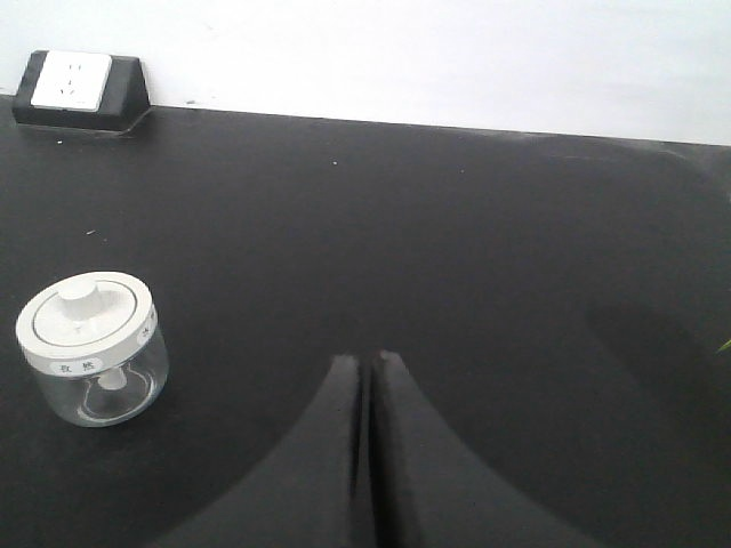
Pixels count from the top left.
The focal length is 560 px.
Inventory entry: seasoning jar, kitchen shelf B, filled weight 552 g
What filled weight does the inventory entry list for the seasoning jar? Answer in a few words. 552 g
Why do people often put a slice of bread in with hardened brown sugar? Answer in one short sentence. The sugar takes up moisture from the bread and softens.
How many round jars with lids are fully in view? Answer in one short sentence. There is one round jar with a lid.
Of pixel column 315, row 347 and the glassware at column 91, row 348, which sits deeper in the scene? pixel column 315, row 347
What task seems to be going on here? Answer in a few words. Tabletop handling, exact task unclear
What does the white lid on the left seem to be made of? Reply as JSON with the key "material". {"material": "plastic"}
